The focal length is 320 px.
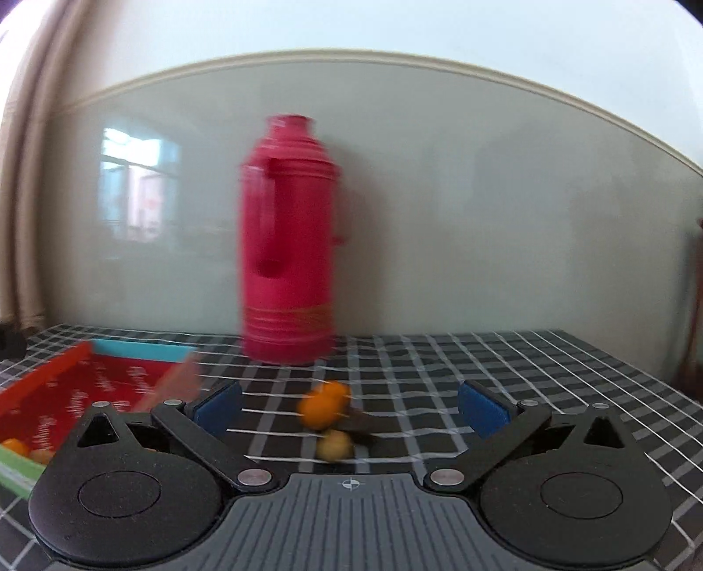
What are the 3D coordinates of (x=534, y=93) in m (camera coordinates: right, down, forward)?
(0.400, -0.454, 0.522)

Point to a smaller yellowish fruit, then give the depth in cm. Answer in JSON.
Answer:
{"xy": [334, 445], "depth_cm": 24.3}

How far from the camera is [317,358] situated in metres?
0.464

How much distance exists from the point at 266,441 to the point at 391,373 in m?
0.205

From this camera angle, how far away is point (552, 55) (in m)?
0.511

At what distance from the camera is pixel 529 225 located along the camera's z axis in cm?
57.5

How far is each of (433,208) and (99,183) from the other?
2.278 ft

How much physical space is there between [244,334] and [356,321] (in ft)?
0.684

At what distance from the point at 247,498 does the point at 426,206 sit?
575 millimetres

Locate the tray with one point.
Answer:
(57, 378)

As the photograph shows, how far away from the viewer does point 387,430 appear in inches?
11.68

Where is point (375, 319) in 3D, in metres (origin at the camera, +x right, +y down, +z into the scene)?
(0.046, 0.029, 0.594)

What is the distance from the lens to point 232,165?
535 millimetres

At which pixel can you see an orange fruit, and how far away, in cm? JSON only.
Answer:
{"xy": [325, 406], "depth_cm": 28.7}

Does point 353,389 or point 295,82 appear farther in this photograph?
point 295,82

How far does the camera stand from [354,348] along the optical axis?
0.515 metres

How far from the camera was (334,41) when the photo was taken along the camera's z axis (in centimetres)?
50.0

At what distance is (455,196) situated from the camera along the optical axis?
56.0cm

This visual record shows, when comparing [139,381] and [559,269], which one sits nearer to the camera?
[139,381]

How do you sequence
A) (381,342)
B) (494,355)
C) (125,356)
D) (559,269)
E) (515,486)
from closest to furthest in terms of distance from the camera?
(515,486) → (125,356) → (494,355) → (381,342) → (559,269)

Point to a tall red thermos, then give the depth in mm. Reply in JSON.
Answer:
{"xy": [288, 246], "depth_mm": 417}
